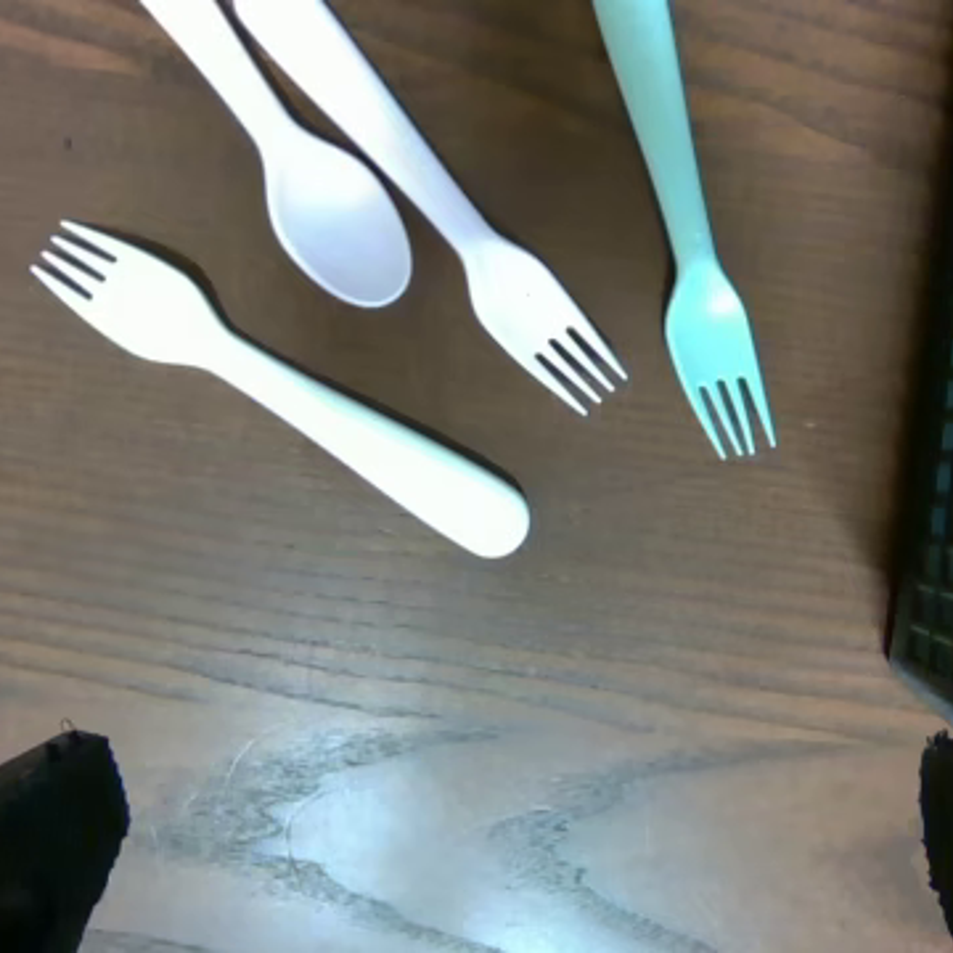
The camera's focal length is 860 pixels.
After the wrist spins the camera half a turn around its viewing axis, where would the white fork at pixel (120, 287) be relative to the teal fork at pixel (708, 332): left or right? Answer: right
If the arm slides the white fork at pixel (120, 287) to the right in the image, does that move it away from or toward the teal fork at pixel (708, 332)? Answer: toward
